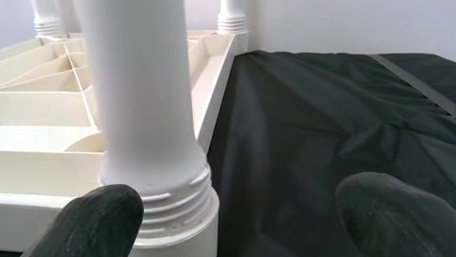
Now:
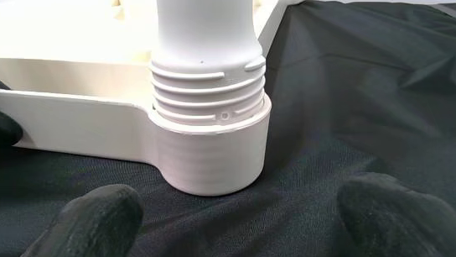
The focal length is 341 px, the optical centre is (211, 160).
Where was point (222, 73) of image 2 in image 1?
[168, 193]
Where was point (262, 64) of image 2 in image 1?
[207, 175]
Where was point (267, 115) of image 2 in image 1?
[216, 215]
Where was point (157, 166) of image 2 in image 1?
out of view
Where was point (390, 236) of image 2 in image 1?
on the gripper
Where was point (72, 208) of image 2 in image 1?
on the gripper
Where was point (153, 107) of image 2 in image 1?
hidden
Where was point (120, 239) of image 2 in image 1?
on the gripper
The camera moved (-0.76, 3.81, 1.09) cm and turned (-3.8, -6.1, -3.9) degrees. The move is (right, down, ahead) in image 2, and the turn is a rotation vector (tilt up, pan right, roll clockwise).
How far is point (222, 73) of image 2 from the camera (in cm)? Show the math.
Match in image 1: (168, 193)
Lens distortion: small
Without the rotation = (168, 193) rotated by (3.8, 6.1, 3.9) degrees = (203, 168)
Shift in y = 168 - 73 = 95 px
Pixels from centre = 168 - 160 = 8 px
Depth = (focal length * move down - pixels from centre * move ahead) / shift = (341 * 3.81 - 8 * 1.09) / 95 = (1299.21 - 8.72) / 95 = 1290.49 / 95 = 13.6 cm
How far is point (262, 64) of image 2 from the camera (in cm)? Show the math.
Match in image 1: (207, 175)
Lens distortion: small
Without the rotation = (207, 175) rotated by (3.8, 6.1, 3.9) degrees = (243, 153)
Shift in y = 153 - 64 = 89 px
Pixels from centre = 153 - 160 = -7 px
Depth = (focal length * move down - pixels from centre * move ahead) / shift = (341 * 3.81 - (-7) * 1.09) / 89 = (1299.21 - (-7.63)) / 89 = 1306.84 / 89 = 14.7 cm
